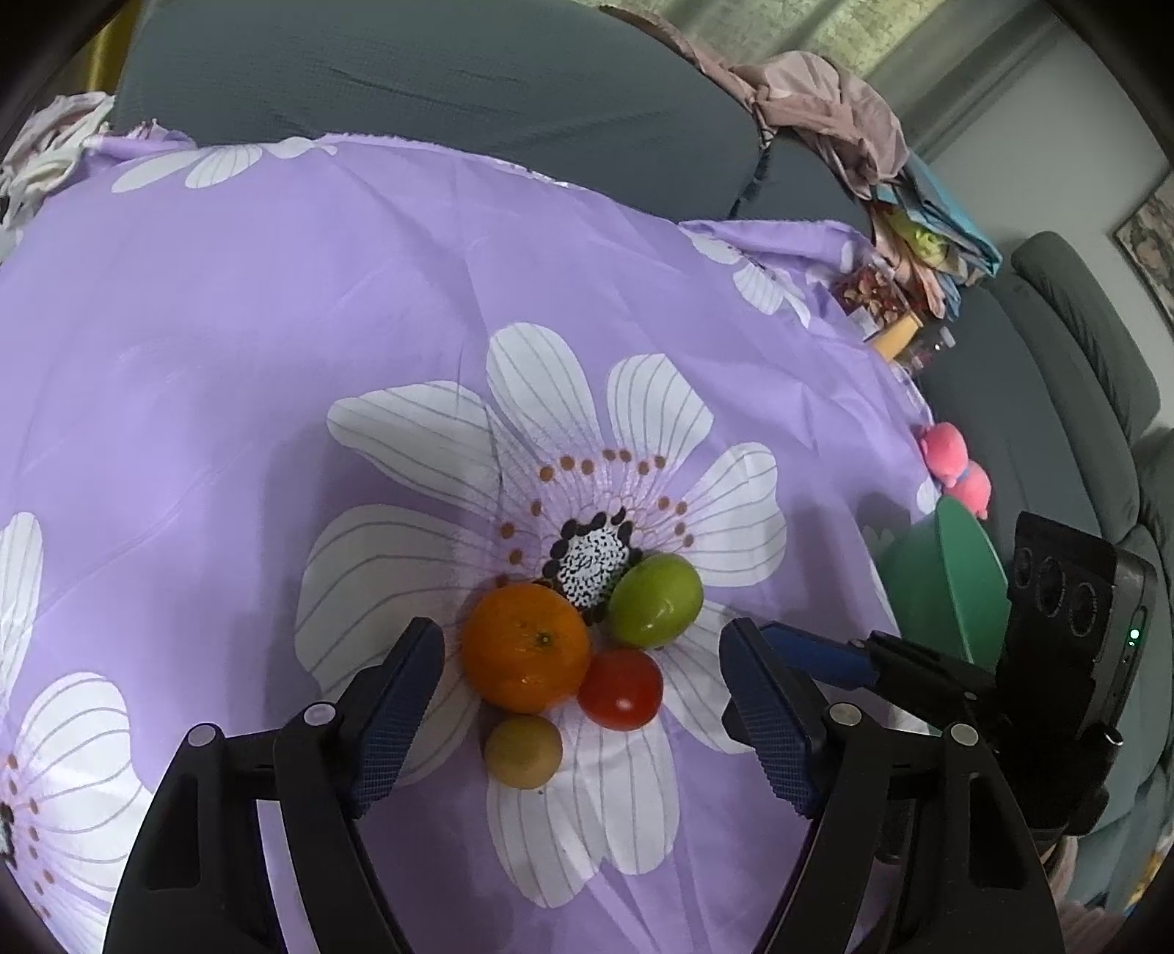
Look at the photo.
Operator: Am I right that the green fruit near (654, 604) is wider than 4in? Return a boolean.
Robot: false
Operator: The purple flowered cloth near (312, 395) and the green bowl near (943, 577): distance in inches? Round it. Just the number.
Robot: 14
